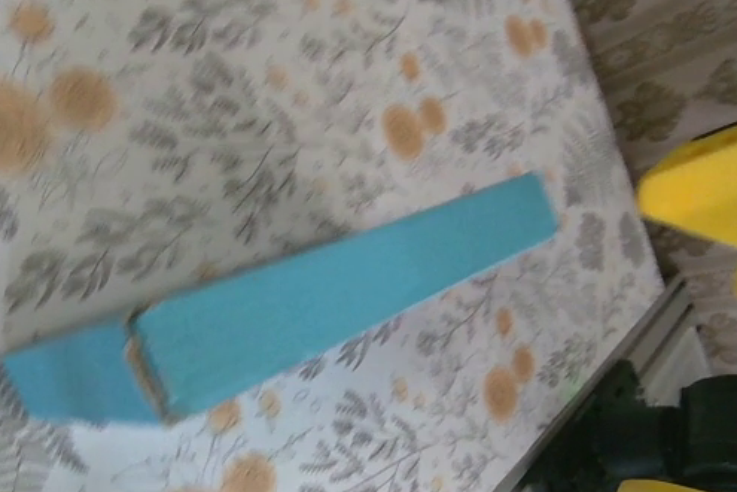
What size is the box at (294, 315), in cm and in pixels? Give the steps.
Actual span ≈ 22.8 cm
Edges: (25, 408), (556, 225)
Apparent span = √((556 − 25)² + (408 − 225)²) = 562 px
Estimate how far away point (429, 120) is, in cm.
42.5
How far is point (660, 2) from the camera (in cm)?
59.9
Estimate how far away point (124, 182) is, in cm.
27.2
